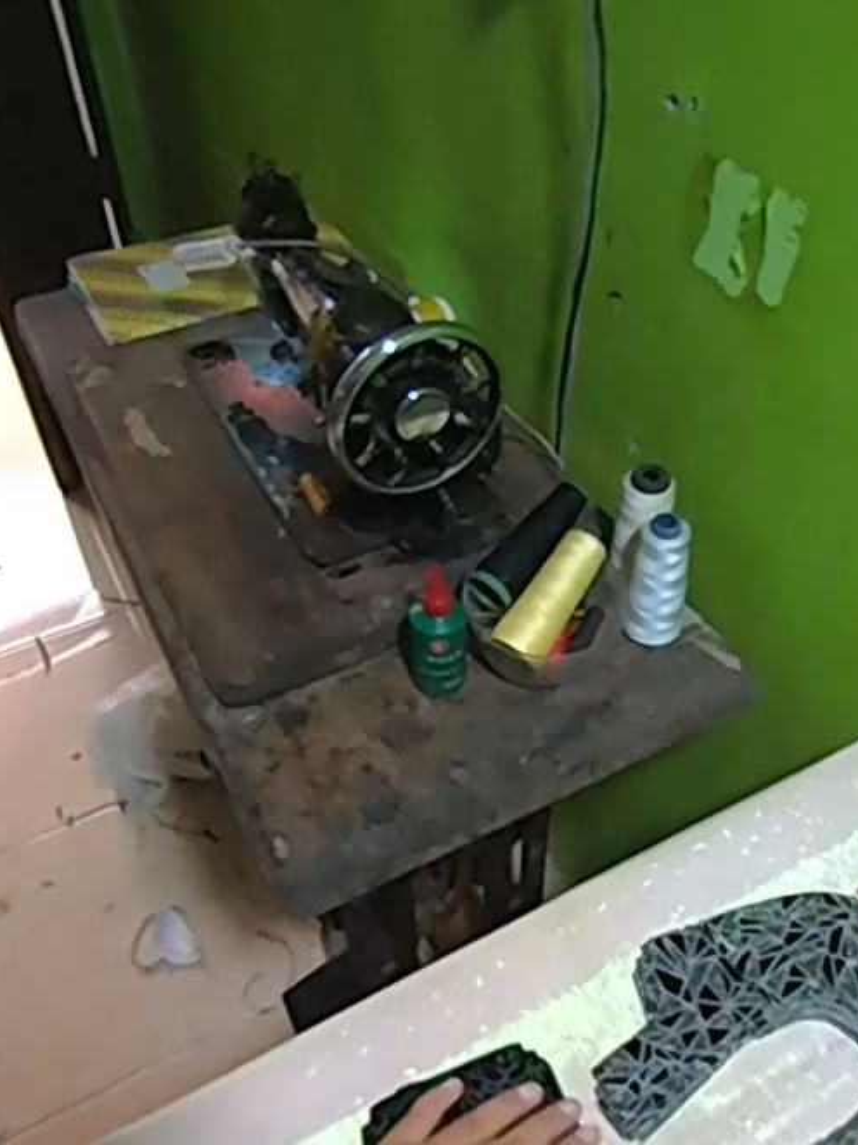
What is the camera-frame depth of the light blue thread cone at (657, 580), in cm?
81.4
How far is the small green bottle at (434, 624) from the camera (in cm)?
78.1
